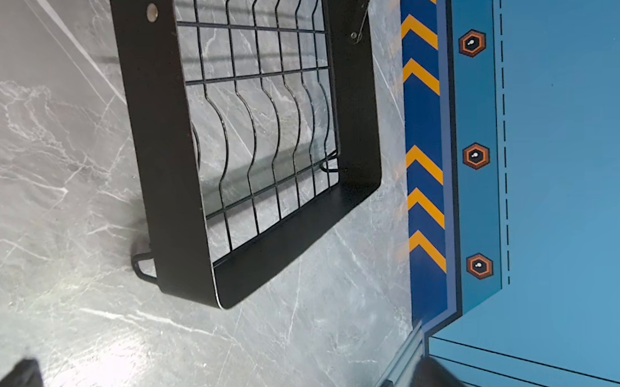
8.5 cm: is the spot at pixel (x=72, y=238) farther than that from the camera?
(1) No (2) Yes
2

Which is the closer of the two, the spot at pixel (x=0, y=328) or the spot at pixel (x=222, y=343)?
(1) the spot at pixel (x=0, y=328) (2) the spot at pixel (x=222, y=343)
1

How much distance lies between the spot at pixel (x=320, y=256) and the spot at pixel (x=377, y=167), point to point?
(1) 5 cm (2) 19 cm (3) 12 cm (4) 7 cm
3

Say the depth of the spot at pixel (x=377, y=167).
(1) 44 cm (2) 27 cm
1

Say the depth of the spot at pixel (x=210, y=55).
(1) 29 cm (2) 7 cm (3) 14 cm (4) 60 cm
1

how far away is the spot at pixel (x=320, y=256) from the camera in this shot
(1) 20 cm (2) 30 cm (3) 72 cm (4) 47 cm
4

